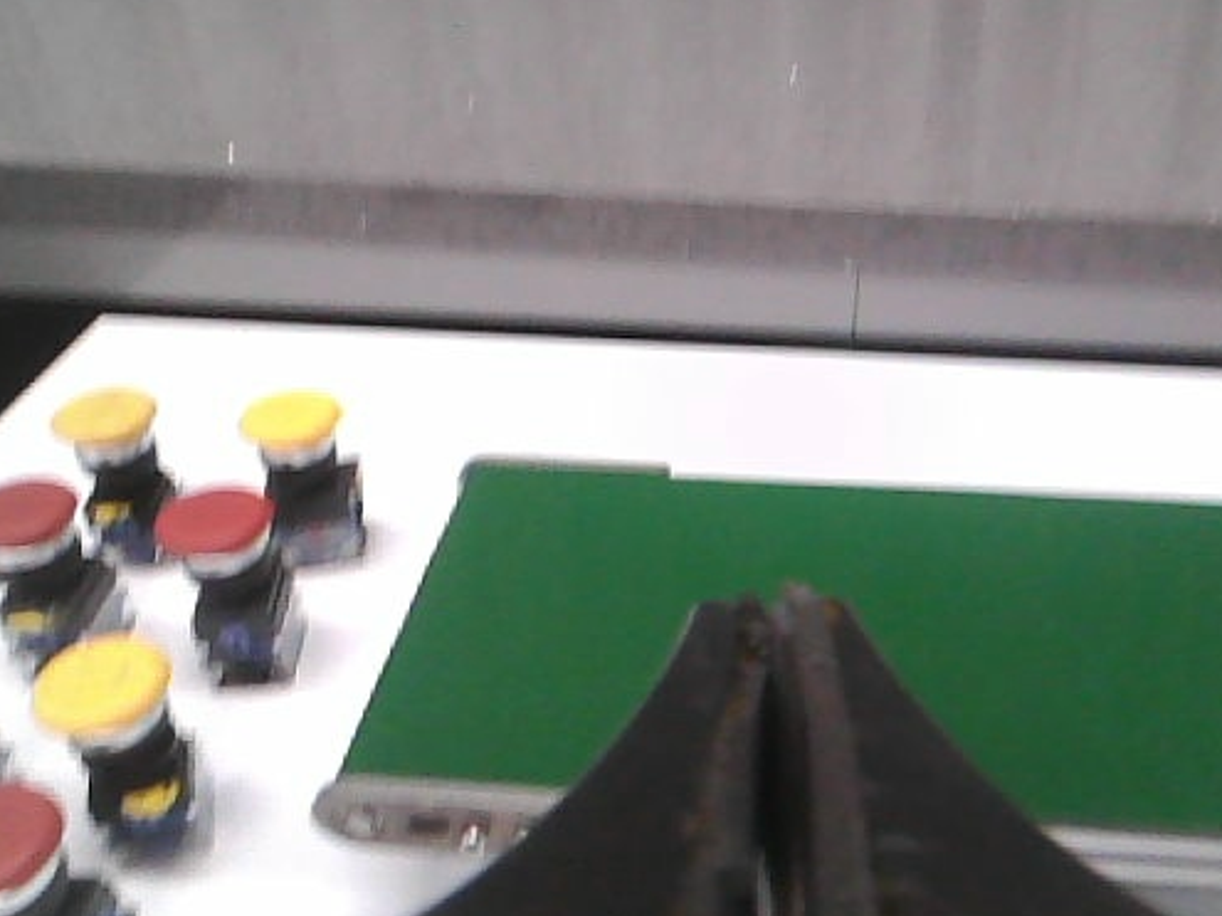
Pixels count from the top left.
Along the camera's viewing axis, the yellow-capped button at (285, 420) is 47 centimetres out.
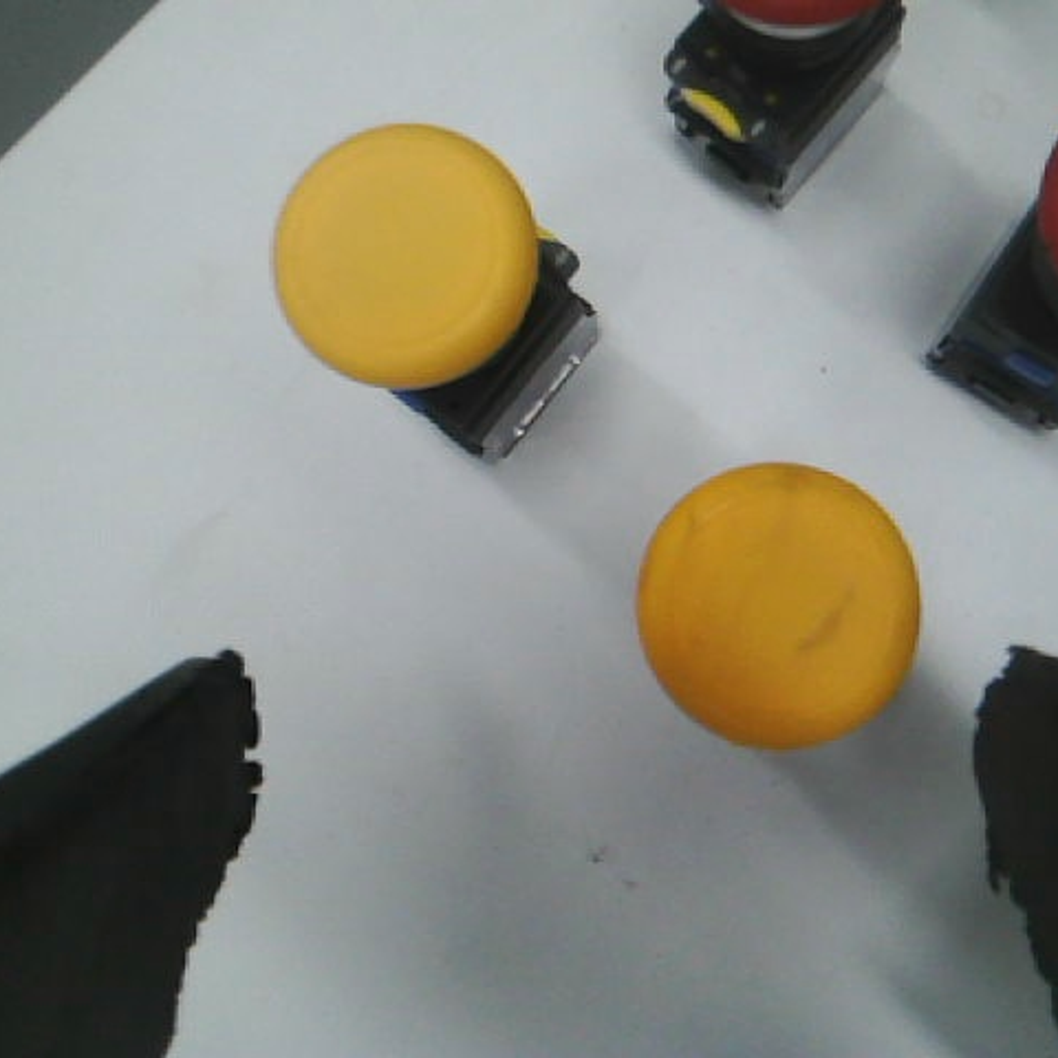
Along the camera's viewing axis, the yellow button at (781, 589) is 14 centimetres out.
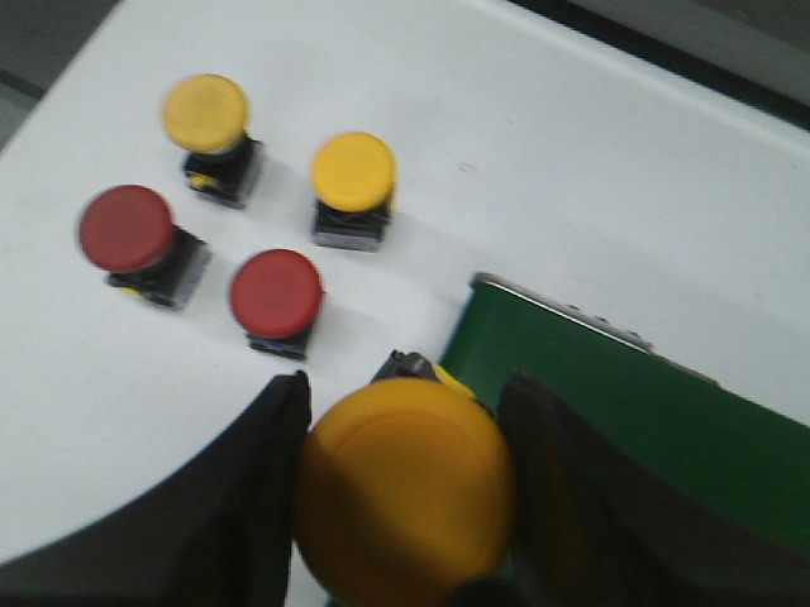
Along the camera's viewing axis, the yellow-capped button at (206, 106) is 28 centimetres out.
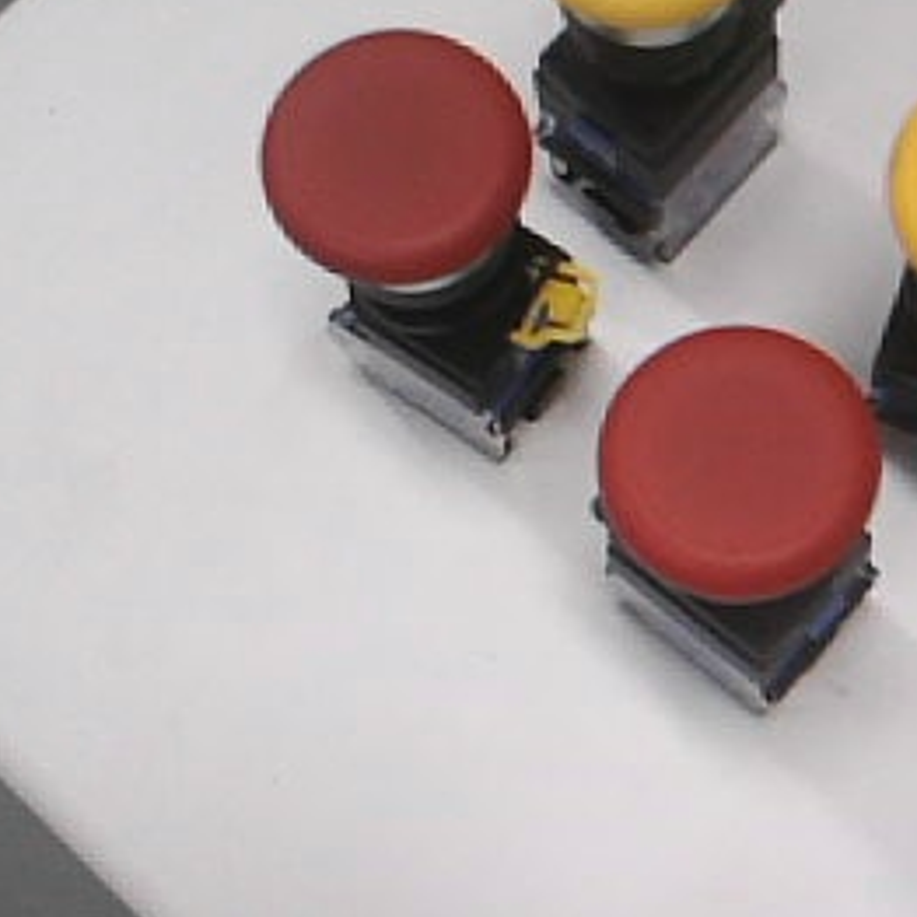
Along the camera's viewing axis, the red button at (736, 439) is 23 centimetres out.
